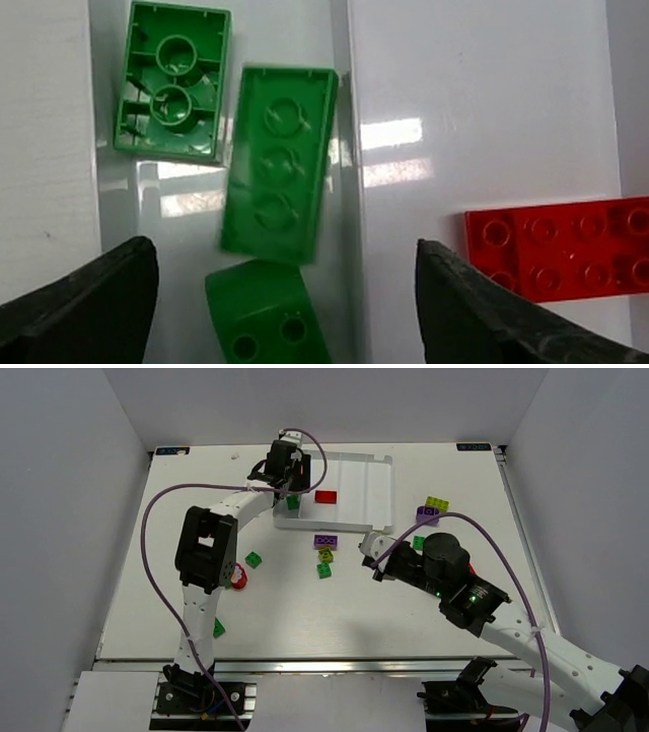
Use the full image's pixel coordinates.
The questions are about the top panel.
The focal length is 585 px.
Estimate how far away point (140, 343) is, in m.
0.131
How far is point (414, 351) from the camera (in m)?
0.204
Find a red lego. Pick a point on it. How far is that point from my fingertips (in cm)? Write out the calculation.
Where the fingertips would meet: at (284, 252), depth ≈ 14.9 cm
Red lego: at (564, 249), depth ≈ 18.8 cm
Forward = object depth - fingertip depth = 18.8 - 14.9 = 3.9 cm
Right of the fingertips ≈ 8.9 cm
Down from the fingertips ≈ 0.3 cm
Straight-line distance = √(forward² + right² + down²) = √(3.9² + 8.9² + 0.3²) = 9.7 cm
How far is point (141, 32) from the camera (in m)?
0.186
